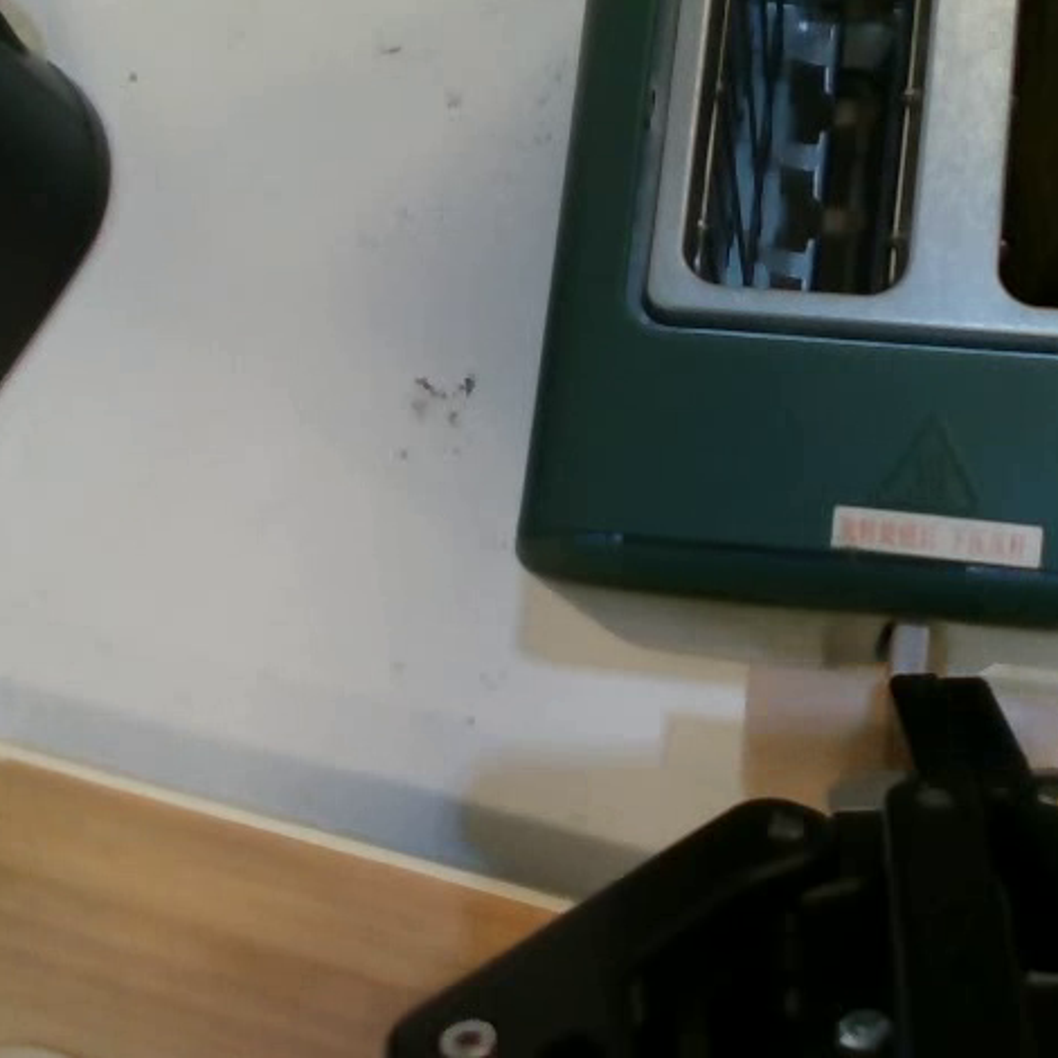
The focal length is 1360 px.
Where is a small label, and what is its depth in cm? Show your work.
Pixel: (863, 530)
Endpoints: (834, 527), (1043, 548)
Span in pixels = sqrt((1043 - 834)^2 + (548 - 527)^2) = 210 px
Physical span: about 3.0 cm
Depth = focal length * physical span / span in pixels = 1360 * 3.0 / 210 = 19.4 cm
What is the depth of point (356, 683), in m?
0.369
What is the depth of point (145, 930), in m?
0.358
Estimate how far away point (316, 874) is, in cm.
35.6
